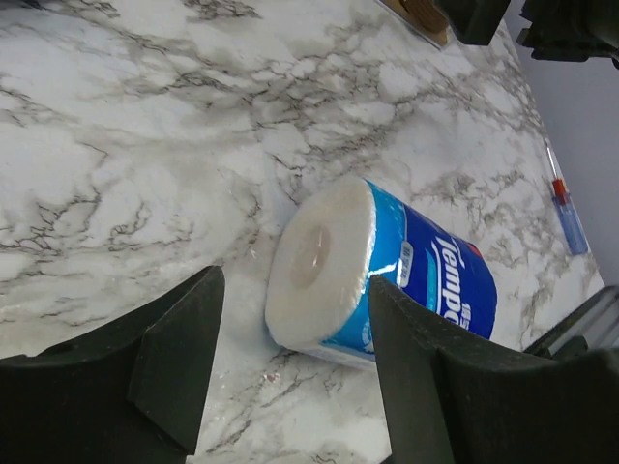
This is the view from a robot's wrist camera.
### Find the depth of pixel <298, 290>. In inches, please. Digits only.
8.6

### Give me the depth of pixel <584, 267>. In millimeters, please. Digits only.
597

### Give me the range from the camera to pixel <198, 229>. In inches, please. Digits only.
9.7

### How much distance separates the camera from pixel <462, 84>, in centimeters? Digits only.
51.7

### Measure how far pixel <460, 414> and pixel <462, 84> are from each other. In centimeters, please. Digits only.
54.4

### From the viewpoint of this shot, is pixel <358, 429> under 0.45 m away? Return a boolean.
True

